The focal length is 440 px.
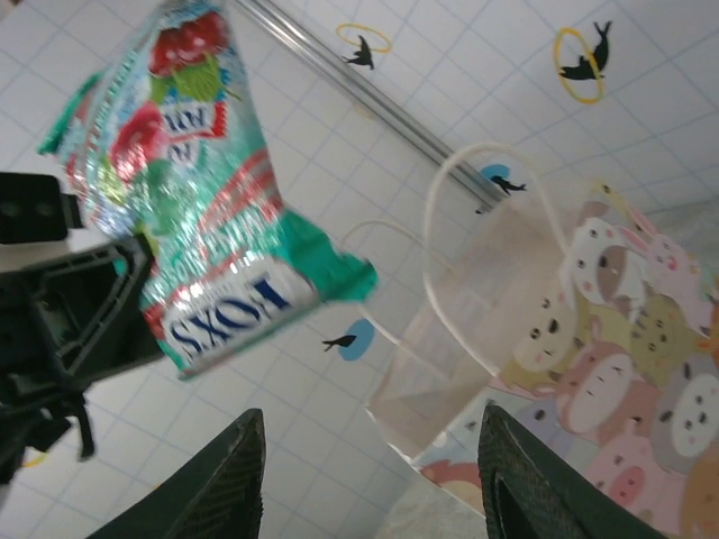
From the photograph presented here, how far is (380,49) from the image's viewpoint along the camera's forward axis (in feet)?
2.31

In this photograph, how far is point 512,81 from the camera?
0.60 metres

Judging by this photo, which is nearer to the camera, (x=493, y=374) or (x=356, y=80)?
(x=493, y=374)

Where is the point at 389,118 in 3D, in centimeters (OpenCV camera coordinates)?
(4.7, -27.8, 80.4)

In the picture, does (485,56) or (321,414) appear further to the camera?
(321,414)

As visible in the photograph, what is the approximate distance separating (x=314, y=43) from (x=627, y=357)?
0.73 m

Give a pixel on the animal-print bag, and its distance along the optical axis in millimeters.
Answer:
[584,338], 233 millimeters

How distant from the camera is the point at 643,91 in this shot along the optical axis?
19.84 inches

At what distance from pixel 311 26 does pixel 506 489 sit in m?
0.82

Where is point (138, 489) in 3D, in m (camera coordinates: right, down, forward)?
(-0.351, 0.341, 0.678)

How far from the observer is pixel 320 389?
766 mm

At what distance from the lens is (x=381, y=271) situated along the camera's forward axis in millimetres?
811

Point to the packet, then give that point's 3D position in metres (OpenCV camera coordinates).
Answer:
(192, 215), at (-0.070, -0.023, 0.181)

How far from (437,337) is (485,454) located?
28.0cm

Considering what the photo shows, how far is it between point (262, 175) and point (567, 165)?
0.64 meters

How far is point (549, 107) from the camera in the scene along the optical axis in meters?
0.60

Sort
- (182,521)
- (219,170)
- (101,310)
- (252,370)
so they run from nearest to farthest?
(182,521), (219,170), (101,310), (252,370)

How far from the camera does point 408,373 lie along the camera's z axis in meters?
0.36

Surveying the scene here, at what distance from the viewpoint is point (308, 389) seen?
2.494 feet
